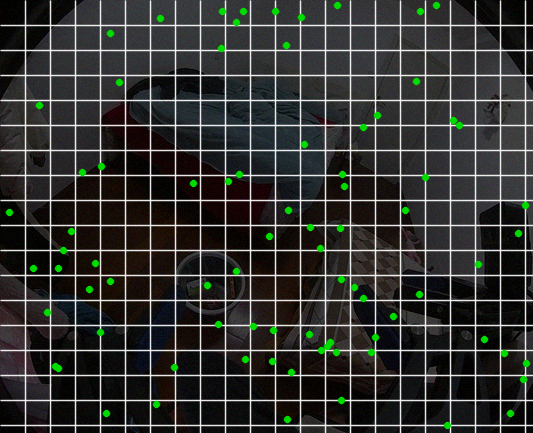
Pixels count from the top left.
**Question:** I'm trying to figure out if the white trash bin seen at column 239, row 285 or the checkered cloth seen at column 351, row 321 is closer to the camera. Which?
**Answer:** checkered cloth

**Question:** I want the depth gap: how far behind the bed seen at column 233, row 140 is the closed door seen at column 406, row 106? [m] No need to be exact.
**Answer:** 1.1

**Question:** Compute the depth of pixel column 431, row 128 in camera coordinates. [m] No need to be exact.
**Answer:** 1.9

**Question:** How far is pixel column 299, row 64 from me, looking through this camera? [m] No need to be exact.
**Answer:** 2.1

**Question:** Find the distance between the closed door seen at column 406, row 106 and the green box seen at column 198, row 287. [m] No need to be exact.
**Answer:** 3.0

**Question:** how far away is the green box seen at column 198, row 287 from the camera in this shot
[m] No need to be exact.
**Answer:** 0.7

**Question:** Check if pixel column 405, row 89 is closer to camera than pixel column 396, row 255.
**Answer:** No

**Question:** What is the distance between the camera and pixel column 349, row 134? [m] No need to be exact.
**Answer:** 2.5

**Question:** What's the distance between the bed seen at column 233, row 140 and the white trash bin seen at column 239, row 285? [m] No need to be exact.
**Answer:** 0.6

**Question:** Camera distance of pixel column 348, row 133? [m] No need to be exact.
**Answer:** 2.5

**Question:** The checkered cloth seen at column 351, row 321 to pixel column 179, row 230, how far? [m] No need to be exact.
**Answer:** 1.0

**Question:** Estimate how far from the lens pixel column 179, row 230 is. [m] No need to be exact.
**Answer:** 1.1

